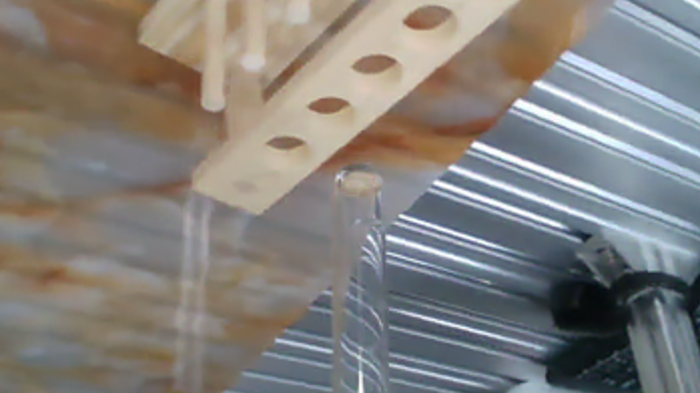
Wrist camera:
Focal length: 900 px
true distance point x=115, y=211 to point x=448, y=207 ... 20 centimetres
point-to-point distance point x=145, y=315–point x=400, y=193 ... 23 centimetres
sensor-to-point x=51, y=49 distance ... 45 centimetres
